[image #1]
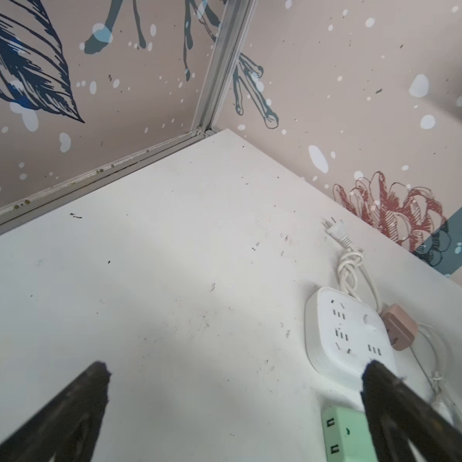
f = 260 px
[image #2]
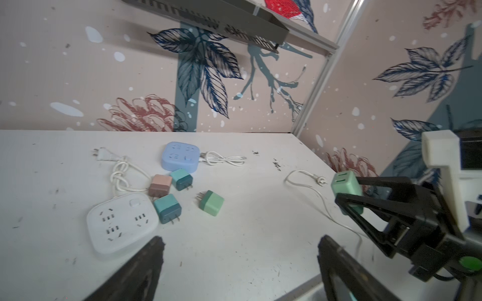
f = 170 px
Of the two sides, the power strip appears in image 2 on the left.
